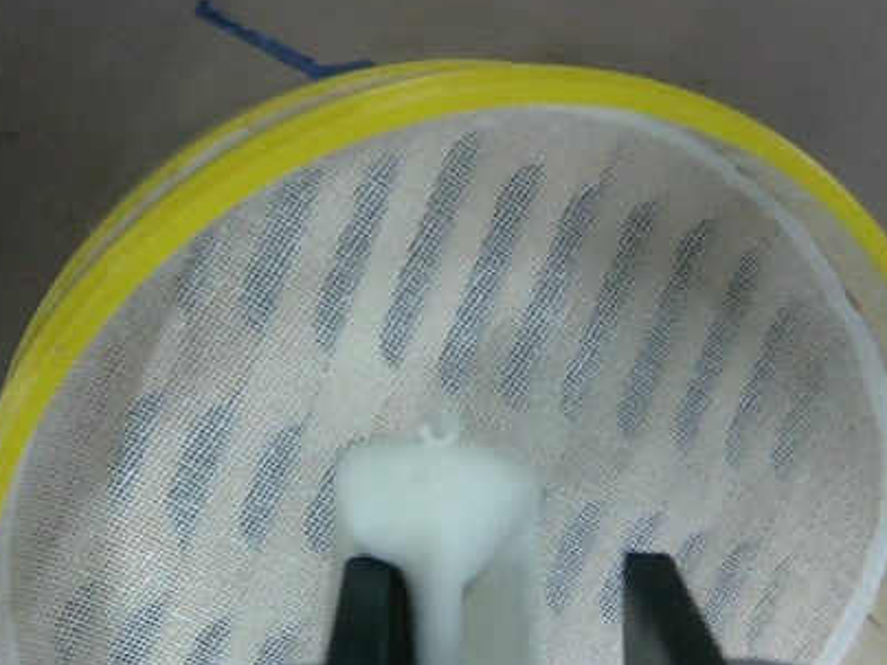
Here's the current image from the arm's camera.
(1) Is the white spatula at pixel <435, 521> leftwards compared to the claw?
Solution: Yep.
